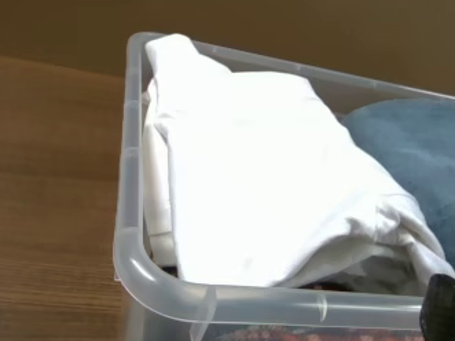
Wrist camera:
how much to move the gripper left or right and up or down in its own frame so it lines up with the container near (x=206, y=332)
Left by 0.1 cm; down by 6.5 cm.
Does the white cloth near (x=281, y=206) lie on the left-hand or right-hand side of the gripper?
Right.
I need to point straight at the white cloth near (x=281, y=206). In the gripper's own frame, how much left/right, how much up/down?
Right by 3.6 cm; down by 5.7 cm.
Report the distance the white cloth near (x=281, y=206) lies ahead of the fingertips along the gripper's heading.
About 11.6 cm.
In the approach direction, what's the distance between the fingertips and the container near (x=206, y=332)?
About 4.6 cm.
